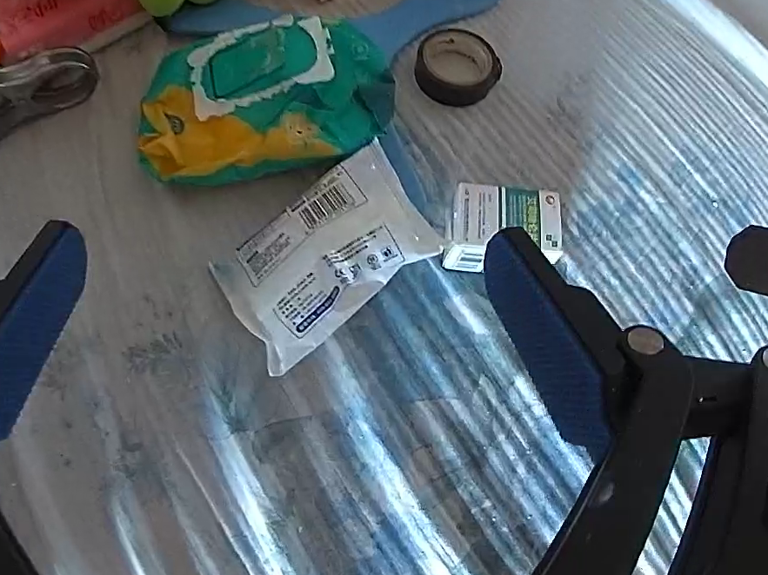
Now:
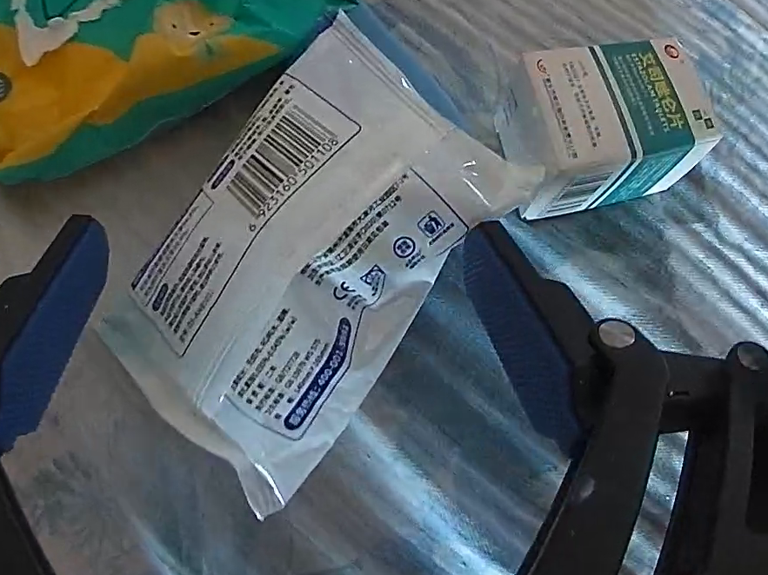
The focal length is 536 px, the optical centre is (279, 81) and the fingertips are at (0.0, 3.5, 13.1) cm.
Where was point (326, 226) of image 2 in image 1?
[340, 240]
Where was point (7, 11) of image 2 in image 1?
[187, 80]
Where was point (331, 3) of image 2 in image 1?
[372, 133]
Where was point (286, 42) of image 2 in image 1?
[344, 149]
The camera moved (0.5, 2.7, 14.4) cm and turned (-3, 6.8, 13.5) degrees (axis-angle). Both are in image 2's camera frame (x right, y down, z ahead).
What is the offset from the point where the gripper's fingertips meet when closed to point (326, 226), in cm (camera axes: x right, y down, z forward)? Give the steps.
Same point in image 1: (340, 240)
Lens distortion: too large to triangulate
Depth ≈ 11.6 cm
Right of the camera = (x - centre x) × depth / focal length = (326 - 279) × 11.6 / 536 = 1.0 cm
Down from the camera = (y - centre y) × depth / focal length = (226 - 81) × 11.6 / 536 = 3.1 cm
From the fingertips = (right, down, depth) - fingertips = (1.0, 3.1, 11.6) - (0.0, 3.5, 13.1) = (1.0, -0.4, -1.5) cm
If I closed now, would that point be between the fingertips? yes
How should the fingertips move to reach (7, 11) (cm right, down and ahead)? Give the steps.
Same point in image 1: (187, 80)
Lens distortion: too large to triangulate
Depth ≈ 17.9 cm
Right of the camera ≈ -10.1 cm
Down from the camera ≈ -2.6 cm
From the fingertips = (right, down, depth) - fingertips = (-10.1, -2.6, 17.9) - (0.0, 3.5, 13.1) = (-10.1, -6.1, 4.8) cm
If I closed now, would that point be between the fingertips? no
